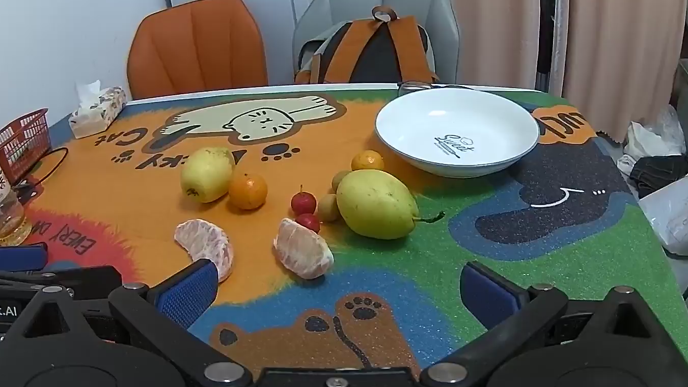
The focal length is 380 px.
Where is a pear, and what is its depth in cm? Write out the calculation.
Position in the image: (208, 169)
Edges: (199, 201), (213, 147)
Span in the image = sqrt((213 - 199)^2 + (201 - 147)^2) = 56 px
Actual span ≈ 6.4 cm
Depth = focal length * actual span / span in the image = 380 * 6.4 / 56 = 43.4 cm
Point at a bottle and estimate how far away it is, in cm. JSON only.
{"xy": [19, 227], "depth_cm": 40.2}
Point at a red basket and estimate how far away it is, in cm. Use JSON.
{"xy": [24, 140], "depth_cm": 62.0}
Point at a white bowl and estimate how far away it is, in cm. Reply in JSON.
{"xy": [451, 133], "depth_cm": 49.1}
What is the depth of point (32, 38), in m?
0.723
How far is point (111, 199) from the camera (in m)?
0.465
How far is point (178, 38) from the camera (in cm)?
117.0
